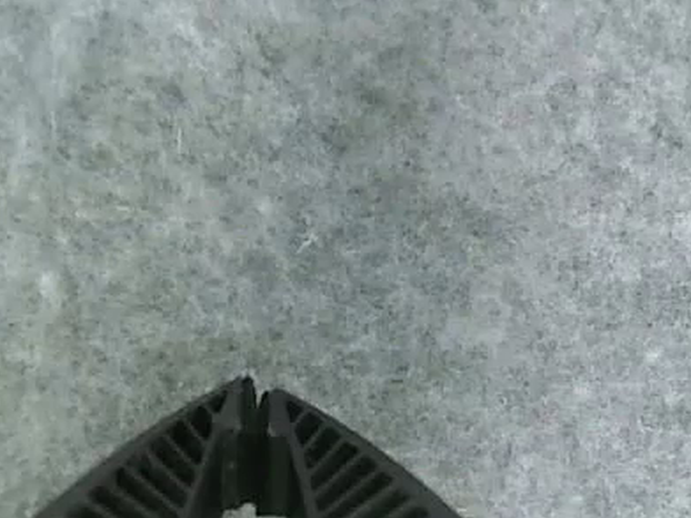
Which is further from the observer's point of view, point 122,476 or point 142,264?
point 142,264

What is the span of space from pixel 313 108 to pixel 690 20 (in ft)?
0.312

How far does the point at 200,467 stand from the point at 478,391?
0.069 m

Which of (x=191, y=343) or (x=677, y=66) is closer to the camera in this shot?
(x=191, y=343)

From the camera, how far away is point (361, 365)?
0.150 meters

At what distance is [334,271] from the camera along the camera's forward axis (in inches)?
5.89

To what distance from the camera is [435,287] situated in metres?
0.157

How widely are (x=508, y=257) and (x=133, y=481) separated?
9.2 cm

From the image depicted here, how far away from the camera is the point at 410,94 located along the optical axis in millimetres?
161

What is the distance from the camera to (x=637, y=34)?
18.3cm

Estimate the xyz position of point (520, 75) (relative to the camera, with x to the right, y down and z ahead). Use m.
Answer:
(0.036, -0.038, 0.171)

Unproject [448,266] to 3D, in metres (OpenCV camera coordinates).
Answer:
(0.020, 0.001, 0.159)

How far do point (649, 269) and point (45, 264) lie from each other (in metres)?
0.123

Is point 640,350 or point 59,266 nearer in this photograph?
point 59,266

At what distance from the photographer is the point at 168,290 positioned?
13.6cm

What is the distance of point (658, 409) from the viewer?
0.172 metres

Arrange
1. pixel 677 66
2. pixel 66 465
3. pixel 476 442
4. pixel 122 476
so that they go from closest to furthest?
pixel 122 476
pixel 66 465
pixel 476 442
pixel 677 66

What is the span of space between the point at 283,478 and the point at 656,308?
0.325 ft

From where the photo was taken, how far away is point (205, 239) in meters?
0.140

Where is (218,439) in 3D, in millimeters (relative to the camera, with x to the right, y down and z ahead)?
(-18, 25, 111)

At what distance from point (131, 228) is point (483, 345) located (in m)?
0.072

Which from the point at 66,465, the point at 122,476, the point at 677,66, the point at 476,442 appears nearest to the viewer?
the point at 122,476

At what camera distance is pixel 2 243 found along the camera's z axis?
0.419ft
